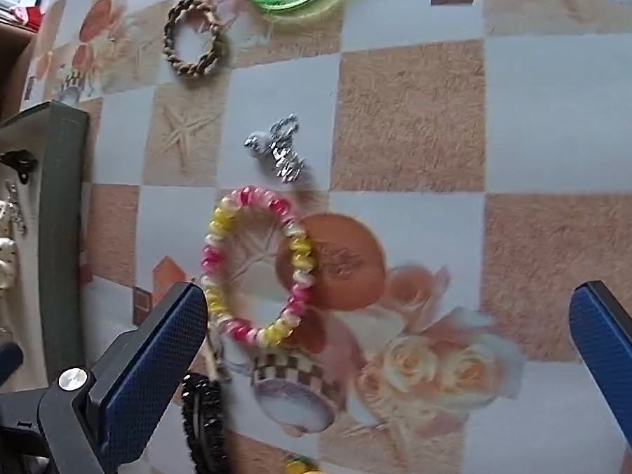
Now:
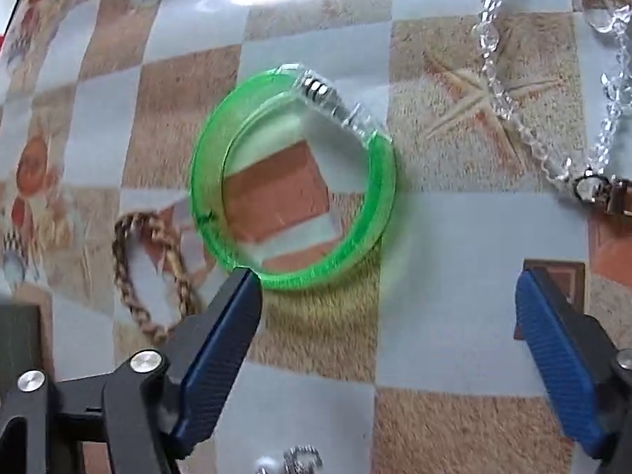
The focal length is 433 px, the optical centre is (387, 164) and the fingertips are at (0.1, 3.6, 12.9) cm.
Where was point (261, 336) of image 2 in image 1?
[266, 46]
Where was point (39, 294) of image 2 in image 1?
[91, 104]
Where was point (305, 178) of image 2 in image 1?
out of view
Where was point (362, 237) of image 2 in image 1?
out of view
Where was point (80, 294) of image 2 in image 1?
[130, 82]
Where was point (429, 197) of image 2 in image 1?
out of view
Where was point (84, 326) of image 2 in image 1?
[129, 104]
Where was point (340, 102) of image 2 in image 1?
out of view
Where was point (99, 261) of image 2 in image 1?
[150, 50]
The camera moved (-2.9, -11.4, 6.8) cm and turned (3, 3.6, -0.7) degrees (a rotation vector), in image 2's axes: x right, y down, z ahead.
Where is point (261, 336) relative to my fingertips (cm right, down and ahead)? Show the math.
Match in image 1: (266, 46)
Lens distortion: too large to triangulate
Depth by eye ≈ 14.4 cm
Right of the camera ≈ -4.6 cm
Down from the camera ≈ 6.3 cm
From the fingertips = (right, down, depth) - fingertips = (-4.6, 6.3, 14.4) - (0.1, 3.6, 12.9) = (-4.7, 2.7, 1.5) cm
Would the fingertips close on that exact spot? no
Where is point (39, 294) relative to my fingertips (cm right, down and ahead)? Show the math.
Match in image 1: (91, 104)
Lens distortion: too large to triangulate
Depth by eye ≈ 19.2 cm
Right of the camera ≈ -21.3 cm
Down from the camera ≈ 8.0 cm
From the fingertips = (right, down, depth) - fingertips = (-21.3, 8.0, 19.2) - (0.1, 3.6, 12.9) = (-21.4, 4.4, 6.3) cm
Would the fingertips close on that exact spot? no
